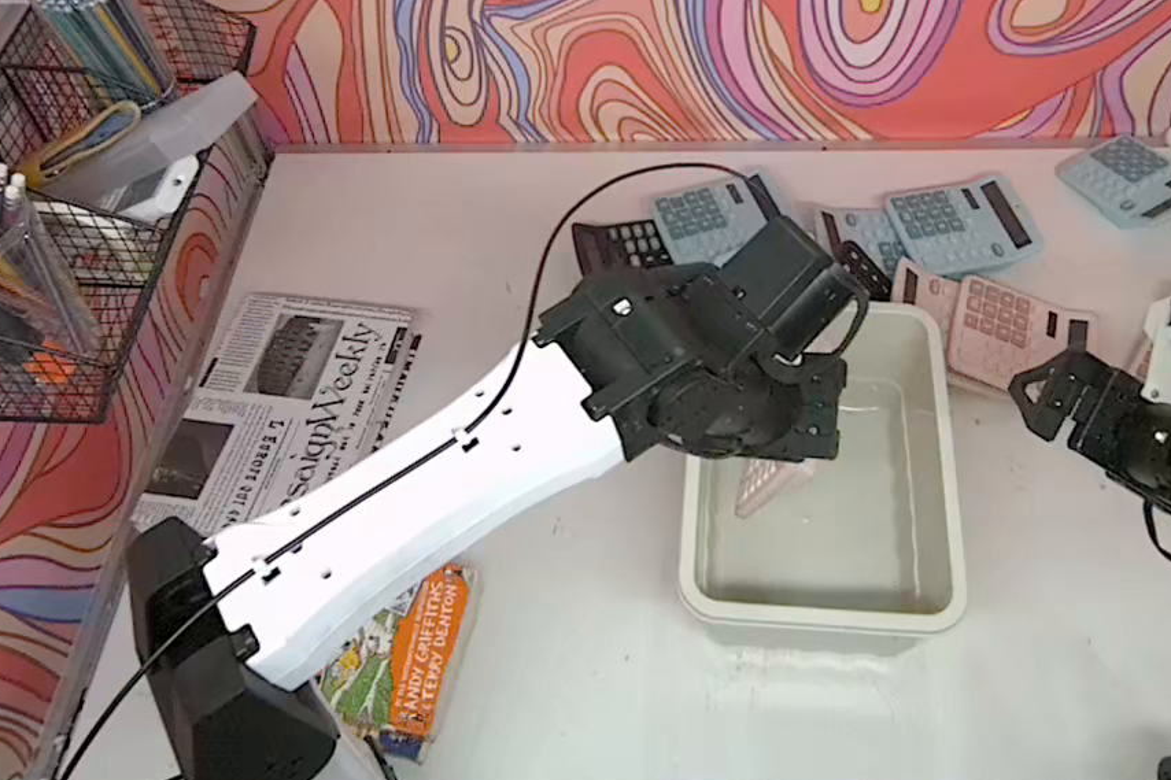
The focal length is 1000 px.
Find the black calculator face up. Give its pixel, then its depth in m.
(616, 248), 1.099 m
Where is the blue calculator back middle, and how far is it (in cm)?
(967, 228), 111.0 cm
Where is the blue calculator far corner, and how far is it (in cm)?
(1130, 181), 116.7 cm
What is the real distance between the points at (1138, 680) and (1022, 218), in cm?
49.5
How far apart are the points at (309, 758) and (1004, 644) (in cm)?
60.9
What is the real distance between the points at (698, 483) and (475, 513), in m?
0.38
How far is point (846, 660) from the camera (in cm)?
84.7
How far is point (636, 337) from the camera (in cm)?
47.6
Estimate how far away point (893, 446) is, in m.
0.96
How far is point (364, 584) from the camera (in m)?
0.42
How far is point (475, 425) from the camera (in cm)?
45.2
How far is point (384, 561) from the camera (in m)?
0.42
